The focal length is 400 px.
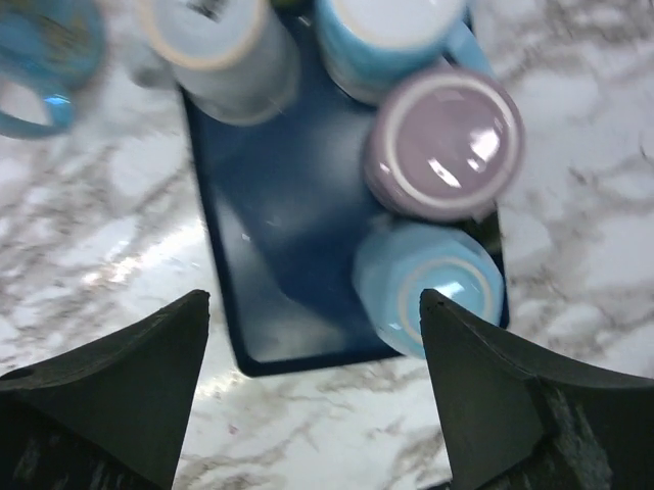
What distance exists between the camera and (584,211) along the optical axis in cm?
30.2

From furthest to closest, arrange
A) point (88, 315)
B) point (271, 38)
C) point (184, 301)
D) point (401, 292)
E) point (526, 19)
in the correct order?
point (88, 315)
point (526, 19)
point (271, 38)
point (401, 292)
point (184, 301)

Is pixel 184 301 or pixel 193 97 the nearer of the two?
pixel 184 301

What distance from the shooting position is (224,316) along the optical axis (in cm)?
31.6

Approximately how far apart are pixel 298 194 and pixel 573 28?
0.766 ft

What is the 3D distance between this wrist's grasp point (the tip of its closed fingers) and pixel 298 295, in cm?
16.7

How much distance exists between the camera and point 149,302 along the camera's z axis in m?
0.321

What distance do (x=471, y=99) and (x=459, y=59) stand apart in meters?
0.026

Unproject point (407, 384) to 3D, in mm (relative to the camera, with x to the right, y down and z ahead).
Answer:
(62, 111, 323)

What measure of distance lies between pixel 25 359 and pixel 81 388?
1.110 feet

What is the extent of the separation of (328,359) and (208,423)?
0.379 ft

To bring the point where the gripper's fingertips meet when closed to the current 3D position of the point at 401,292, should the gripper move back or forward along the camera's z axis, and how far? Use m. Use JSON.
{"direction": "forward", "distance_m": 0.050}

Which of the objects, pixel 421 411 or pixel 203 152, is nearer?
pixel 203 152

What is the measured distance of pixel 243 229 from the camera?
309mm

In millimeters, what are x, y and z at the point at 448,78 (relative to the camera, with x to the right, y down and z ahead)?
(63, -90, 211)

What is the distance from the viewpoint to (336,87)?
29.7cm

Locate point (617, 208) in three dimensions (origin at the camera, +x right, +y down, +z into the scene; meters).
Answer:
(0.219, -0.029, 0.301)

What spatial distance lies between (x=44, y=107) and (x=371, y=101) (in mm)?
250

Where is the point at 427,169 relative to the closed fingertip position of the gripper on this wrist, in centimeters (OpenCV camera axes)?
(5.9, -6.2, 6.9)

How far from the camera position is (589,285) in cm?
30.9

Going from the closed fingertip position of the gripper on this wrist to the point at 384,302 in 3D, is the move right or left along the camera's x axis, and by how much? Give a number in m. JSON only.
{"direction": "right", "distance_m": 0.034}

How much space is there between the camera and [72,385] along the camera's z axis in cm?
7.0

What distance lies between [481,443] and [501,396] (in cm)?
1.9

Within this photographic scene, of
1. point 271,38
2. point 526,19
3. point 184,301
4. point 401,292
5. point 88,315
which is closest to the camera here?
point 184,301

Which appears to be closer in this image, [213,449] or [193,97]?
[193,97]

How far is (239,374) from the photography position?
1.068 ft

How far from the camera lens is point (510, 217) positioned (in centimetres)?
30.4
